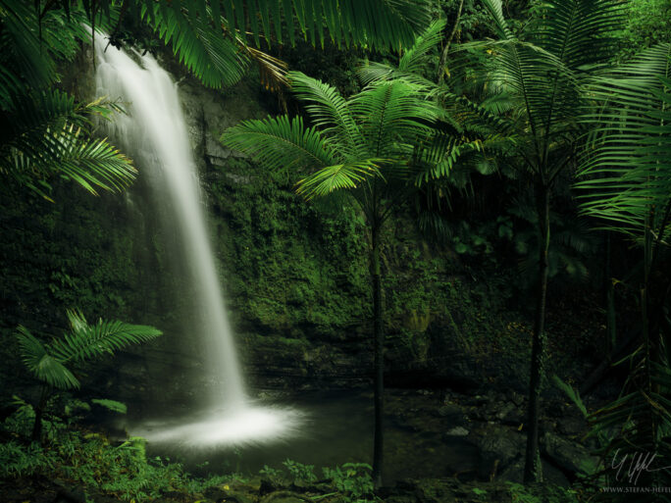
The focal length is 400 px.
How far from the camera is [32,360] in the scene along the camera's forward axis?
123 inches

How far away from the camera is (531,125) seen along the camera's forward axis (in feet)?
12.3

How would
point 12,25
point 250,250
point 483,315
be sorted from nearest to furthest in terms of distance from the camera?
1. point 12,25
2. point 250,250
3. point 483,315

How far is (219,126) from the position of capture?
7.06 meters

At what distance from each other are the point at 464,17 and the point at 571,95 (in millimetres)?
6531

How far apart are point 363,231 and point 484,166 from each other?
2.41 m

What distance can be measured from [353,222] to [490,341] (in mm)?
3578

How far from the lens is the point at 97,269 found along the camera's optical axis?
5.43 metres

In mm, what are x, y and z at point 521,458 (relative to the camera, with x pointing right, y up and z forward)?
(2189, -2443, 4772)

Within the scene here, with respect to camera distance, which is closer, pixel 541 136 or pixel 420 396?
pixel 541 136

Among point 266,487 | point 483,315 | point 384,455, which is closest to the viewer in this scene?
point 266,487

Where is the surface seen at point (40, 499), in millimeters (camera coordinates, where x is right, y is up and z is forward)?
(-1970, -1657, 2586)

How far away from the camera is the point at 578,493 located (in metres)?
2.84

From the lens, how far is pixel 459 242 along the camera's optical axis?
8.34 m

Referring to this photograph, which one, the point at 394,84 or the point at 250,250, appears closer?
the point at 394,84

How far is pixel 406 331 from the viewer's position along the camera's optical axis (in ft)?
23.8

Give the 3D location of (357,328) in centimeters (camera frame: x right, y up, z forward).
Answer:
(39, -139, 714)

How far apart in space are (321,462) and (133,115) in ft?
18.6

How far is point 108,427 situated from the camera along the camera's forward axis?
490 centimetres

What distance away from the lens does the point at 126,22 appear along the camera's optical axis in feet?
19.7

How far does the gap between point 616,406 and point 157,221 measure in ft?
20.4

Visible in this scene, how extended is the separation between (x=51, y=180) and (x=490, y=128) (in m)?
5.45

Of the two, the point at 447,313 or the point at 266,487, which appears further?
the point at 447,313
